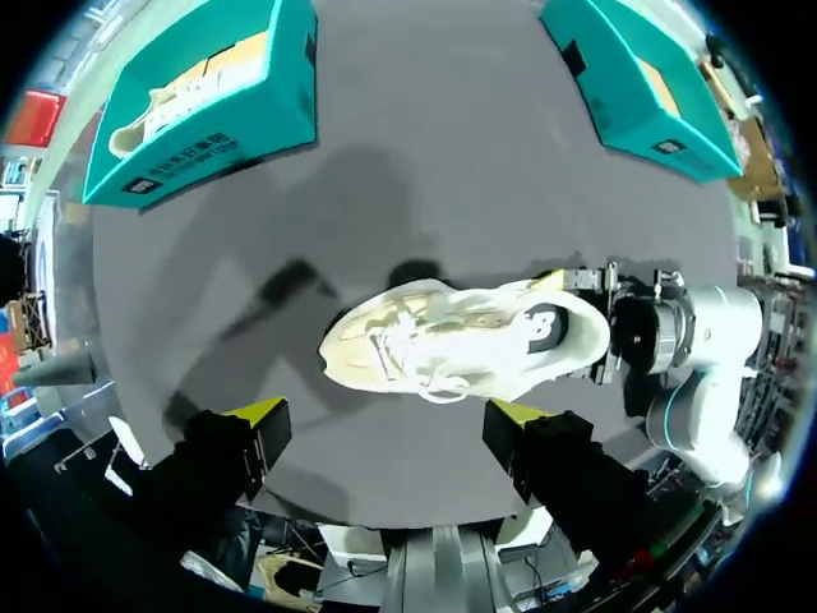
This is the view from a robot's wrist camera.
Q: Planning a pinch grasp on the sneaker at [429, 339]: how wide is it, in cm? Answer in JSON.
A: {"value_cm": 9.5}
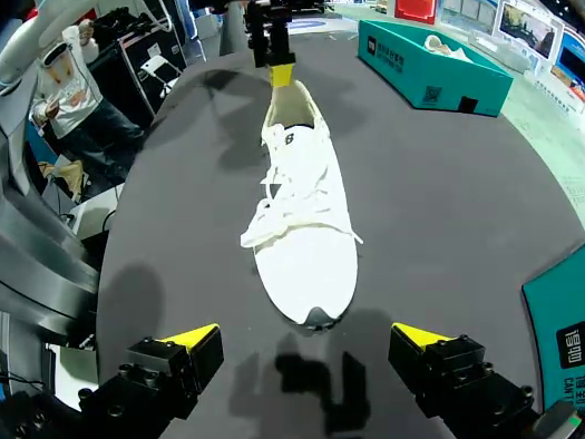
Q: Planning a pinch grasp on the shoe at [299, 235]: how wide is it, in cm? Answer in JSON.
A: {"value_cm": 8.9}
